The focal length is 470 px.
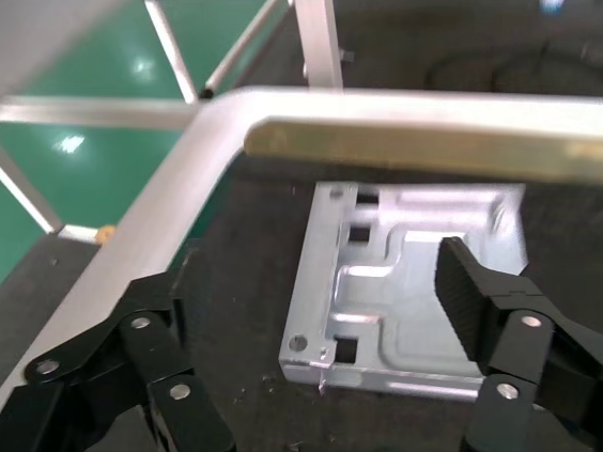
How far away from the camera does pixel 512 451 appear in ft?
0.243

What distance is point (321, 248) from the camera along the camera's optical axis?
271 mm

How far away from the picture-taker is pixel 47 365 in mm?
99

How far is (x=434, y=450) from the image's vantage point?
0.195 m

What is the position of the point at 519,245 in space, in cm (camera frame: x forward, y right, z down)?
(25.1, 11.7, 1.1)

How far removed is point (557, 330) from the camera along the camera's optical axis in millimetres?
111

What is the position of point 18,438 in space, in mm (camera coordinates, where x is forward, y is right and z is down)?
(78, -49, 37)

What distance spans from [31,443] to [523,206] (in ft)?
0.863

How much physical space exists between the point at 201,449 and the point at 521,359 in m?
0.067

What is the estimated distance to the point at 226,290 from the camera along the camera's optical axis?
0.270 meters

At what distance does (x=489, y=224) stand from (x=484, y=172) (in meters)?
0.048

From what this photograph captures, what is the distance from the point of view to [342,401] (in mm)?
216

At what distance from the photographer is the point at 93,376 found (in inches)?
3.95

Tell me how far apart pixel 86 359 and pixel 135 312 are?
19 millimetres

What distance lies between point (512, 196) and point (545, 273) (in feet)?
0.188

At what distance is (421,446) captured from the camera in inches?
7.75

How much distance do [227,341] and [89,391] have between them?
150 mm

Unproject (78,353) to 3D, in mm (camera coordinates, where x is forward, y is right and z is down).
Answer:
(104, -51, 29)
